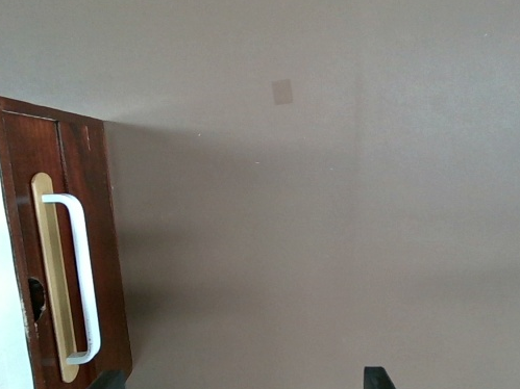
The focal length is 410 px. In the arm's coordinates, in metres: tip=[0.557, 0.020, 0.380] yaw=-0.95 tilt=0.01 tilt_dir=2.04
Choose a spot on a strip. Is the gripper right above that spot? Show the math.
Strip: pixel (55, 275)
Spot straight below the gripper: (264, 218)
Error right in the picture ≈ -0.195 m
Error up in the picture ≈ -0.028 m
Picture right, in the arm's axes = (cos(yaw), sin(yaw)) = (cos(-0.95), sin(-0.95)) = (0.582, -0.813)
Picture up, in the arm's axes = (-sin(yaw), cos(yaw)) = (0.813, 0.582)
Move = error right · picture right + error up · picture up = -0.195 · (0.582, -0.813) + (-0.028) · (0.813, 0.582) = (-0.136, 0.142) m
Target = tip + move = (0.557, 0.020) + (-0.136, 0.142) = (0.421, 0.162) m
Distance to move = √((-0.136)² + 0.142²) = 0.197 m
Lined up (within 0.02 m)? 0.197 ≥ 0.02, so no
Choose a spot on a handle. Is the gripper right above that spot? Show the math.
Handle: pixel (87, 284)
Spot straight below the gripper: (264, 218)
Error right in the picture ≈ -0.169 m
Error up in the picture ≈ -0.040 m
Picture right, in the arm's axes = (cos(yaw), sin(yaw)) = (cos(-0.95), sin(-0.95)) = (0.582, -0.813)
Picture up, in the arm's axes = (-sin(yaw), cos(yaw)) = (0.813, 0.582)
Move = error right · picture right + error up · picture up = -0.169 · (0.582, -0.813) + (-0.040) · (0.813, 0.582) = (-0.131, 0.114) m
Target = tip + move = (0.557, 0.020) + (-0.131, 0.114) = (0.426, 0.134) m
Distance to move = √((-0.131)² + 0.114²) = 0.174 m
Lined up (within 0.02 m)? 0.174 ≥ 0.02, so no
